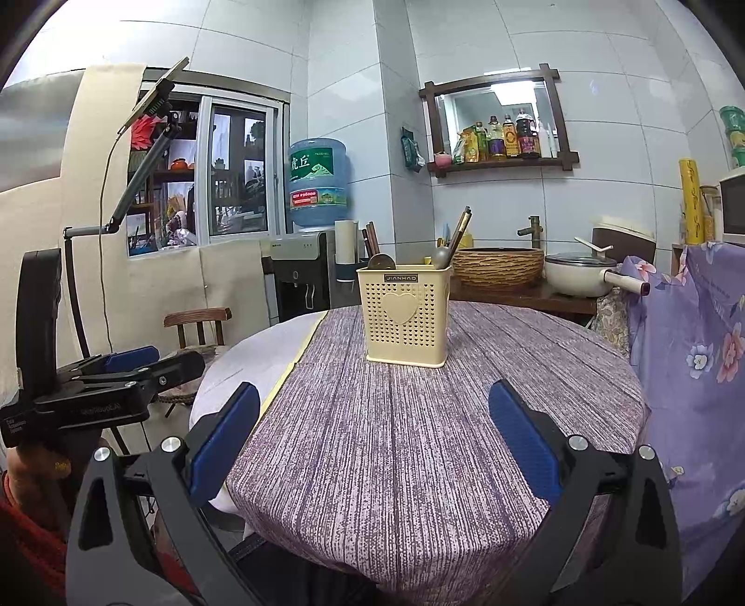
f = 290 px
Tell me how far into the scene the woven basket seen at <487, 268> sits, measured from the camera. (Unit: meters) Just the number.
0.942
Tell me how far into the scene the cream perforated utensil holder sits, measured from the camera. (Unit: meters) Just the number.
0.430
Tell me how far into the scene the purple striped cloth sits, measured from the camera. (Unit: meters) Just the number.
0.228
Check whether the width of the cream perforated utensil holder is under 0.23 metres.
Yes
